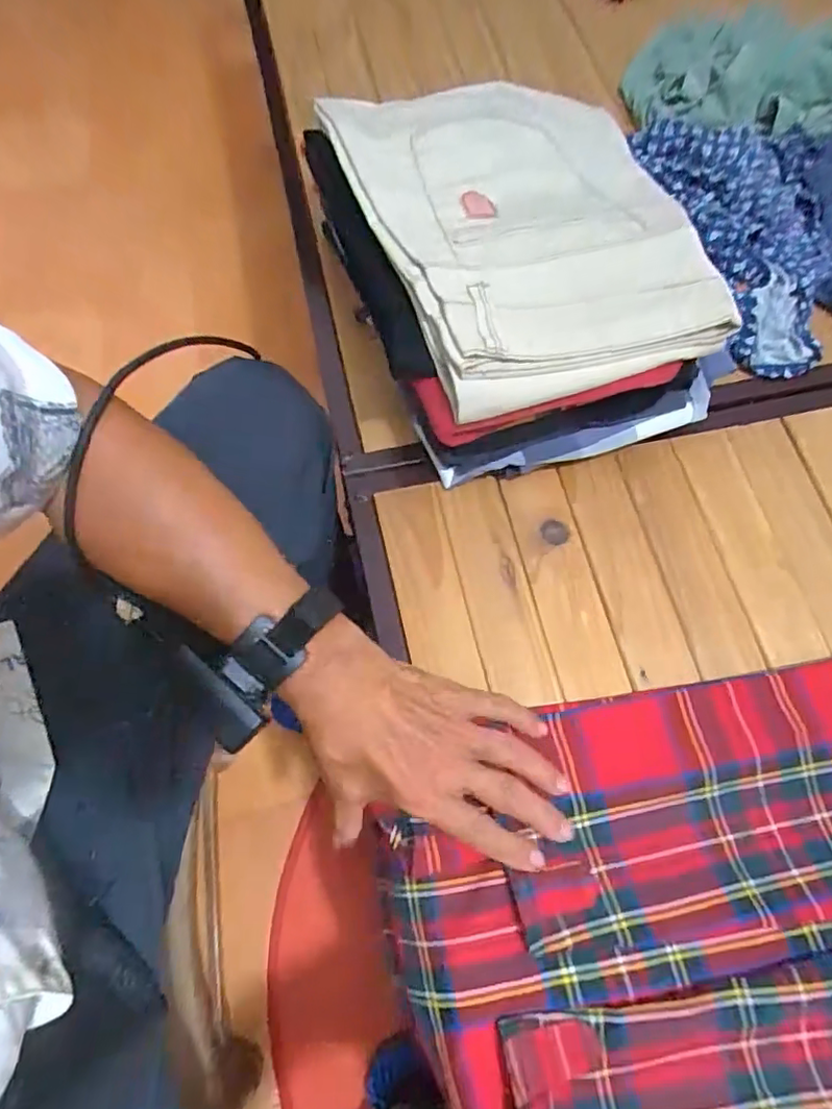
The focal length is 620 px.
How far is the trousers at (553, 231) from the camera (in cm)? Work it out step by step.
Endpoints: (316, 101), (737, 327)
Actual size ≈ 36.9 cm
Apparent size = √((737 - 316)² + (327 - 101)²) = 478 px
Distance from the camera = focal length · actual size / apparent size = 620 · 36.9 / 478 = 47.9 cm
